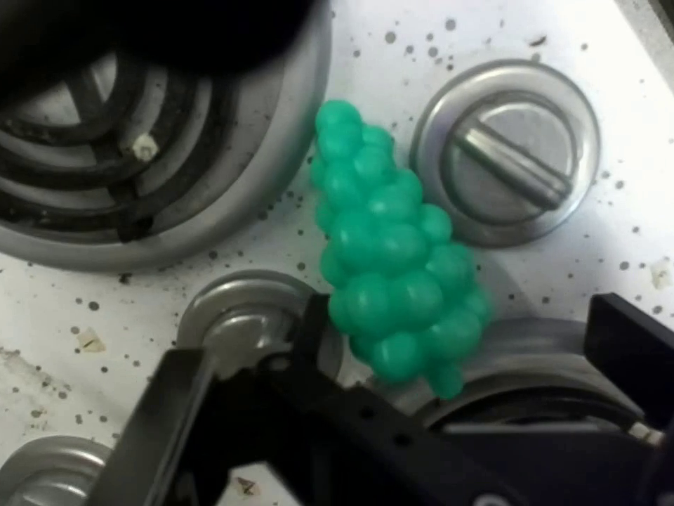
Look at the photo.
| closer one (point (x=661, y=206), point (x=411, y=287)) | Point (x=411, y=287) |
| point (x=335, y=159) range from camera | 12.8 cm |
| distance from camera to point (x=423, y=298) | 11.9 cm |
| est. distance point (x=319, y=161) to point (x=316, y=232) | 3.1 cm |
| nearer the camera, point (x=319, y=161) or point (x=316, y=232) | Point (x=319, y=161) |
